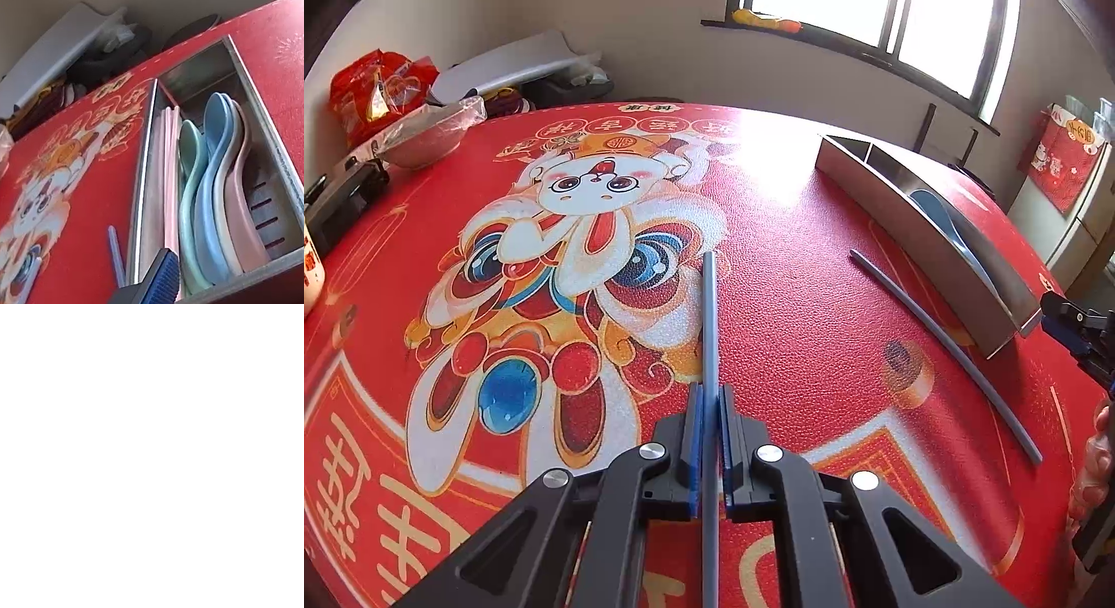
What's the camera's distance to point (53, 273) in centimeters?
Roughly 30.1 cm from the viewpoint.
How far is point (26, 6) from where the picture was taken in centimeters?
139.5 cm.
how far apart point (168, 202) and point (26, 6)
Measure in centimeters.
roughly 149.2 cm
Please determine whether point (70, 290) is closer to the camera than point (168, 202). Answer yes or no.
no
depth from camera for point (222, 138)
Measure in centimeters.
21.7 cm from the camera.
Say whether point (299, 92) is located less than 50 cm from the camera that shot this. Answer yes or no.
yes
Give me the range from the camera to point (272, 269). Measure in centimeters.
Close to 11.5 cm.
What distance is there between point (299, 92) and point (70, 290) in centimeters?
Around 24.8 cm.
